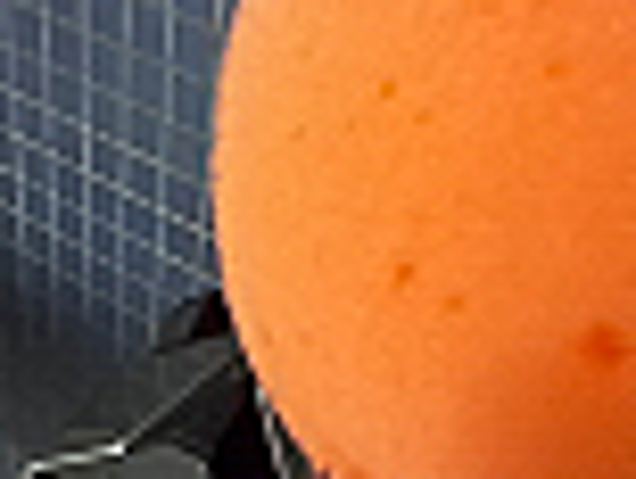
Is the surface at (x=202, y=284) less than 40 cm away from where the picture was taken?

no

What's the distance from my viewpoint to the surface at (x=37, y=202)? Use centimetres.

Somewhere near 87.8 cm.

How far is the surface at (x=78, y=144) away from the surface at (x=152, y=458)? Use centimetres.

Roughly 44.9 cm.

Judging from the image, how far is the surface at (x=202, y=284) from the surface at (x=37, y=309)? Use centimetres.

Best guess: 30.6 cm.

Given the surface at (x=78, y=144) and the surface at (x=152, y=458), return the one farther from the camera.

Probably the surface at (x=78, y=144).

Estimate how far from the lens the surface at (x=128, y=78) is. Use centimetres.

It's roughly 70.9 cm from the lens.

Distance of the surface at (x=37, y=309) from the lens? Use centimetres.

Its depth is about 96.3 cm.

